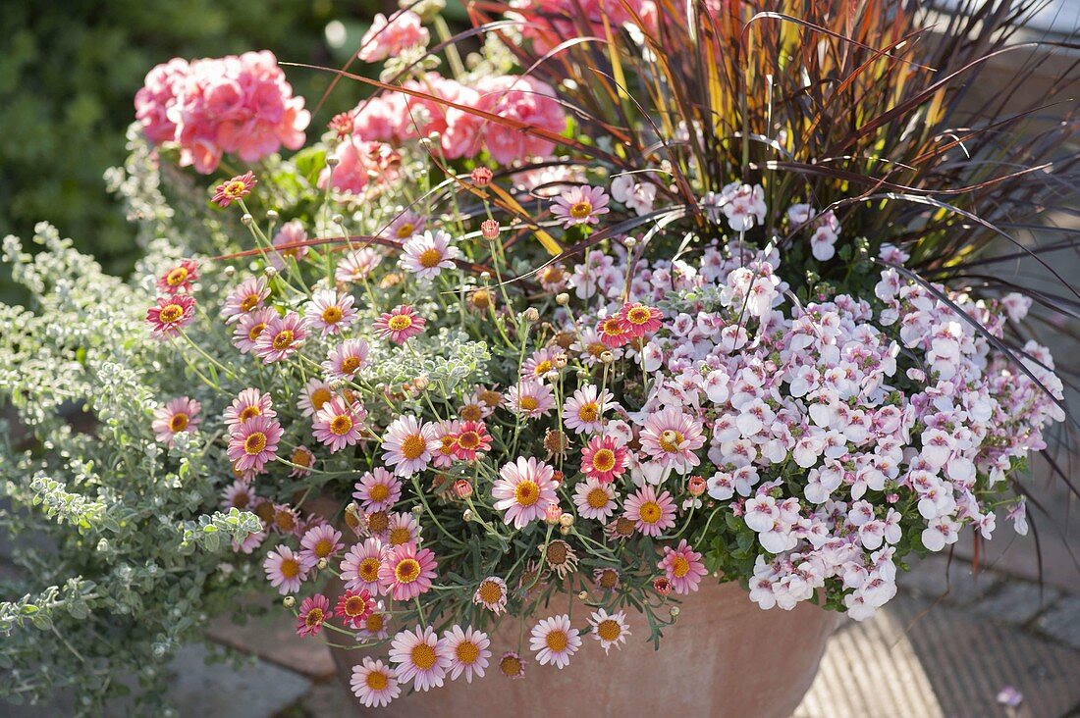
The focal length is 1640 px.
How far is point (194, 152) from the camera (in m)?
1.320
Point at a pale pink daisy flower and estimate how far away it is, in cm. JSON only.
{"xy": [524, 491], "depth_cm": 96.5}
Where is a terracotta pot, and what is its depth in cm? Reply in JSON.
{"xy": [648, 678], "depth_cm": 107.4}
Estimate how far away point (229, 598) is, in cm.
113.5
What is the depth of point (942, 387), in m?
1.033
